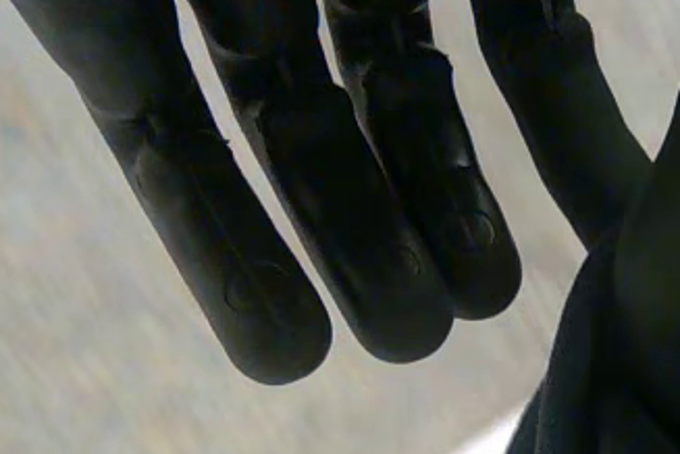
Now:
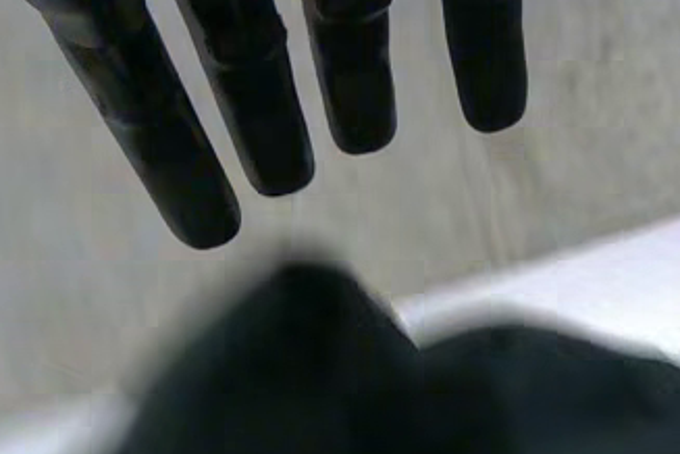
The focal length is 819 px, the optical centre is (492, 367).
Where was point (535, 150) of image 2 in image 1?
[567, 248]
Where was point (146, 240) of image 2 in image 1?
[223, 453]
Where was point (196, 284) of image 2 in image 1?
out of view
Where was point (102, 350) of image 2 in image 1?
out of view
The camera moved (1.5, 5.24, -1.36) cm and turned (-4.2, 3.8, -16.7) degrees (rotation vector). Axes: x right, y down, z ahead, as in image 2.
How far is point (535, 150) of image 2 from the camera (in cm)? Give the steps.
In image 1: (567, 248)
Lens distortion: small
Without the rotation = (567, 248) rotated by (4.2, -3.8, 16.7) degrees = (554, 207)
Disparity in y = 207 - 150 = 57 px
Pixels from centre = 207 - 367 = -160 px
Depth = (focal length · move down - pixels from centre · move ahead) / disparity = (819 · 5.24 - (-160) · (-1.36)) / 57 = (4291.56 - 217.6) / 57 = 4073.96 / 57 = 71.5 cm
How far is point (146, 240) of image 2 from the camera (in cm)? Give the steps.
In image 1: (223, 453)
Lens distortion: small
Without the rotation = (223, 453) rotated by (4.2, -3.8, 16.7) degrees = (157, 304)
Disparity in y = 304 - 240 = 64 px
Pixels from centre = 304 - 367 = -63 px
Depth = (focal length · move down - pixels from centre · move ahead) / disparity = (819 · 5.24 - (-63) · (-1.36)) / 64 = (4291.56 - 85.68) / 64 = 4205.88 / 64 = 65.7 cm
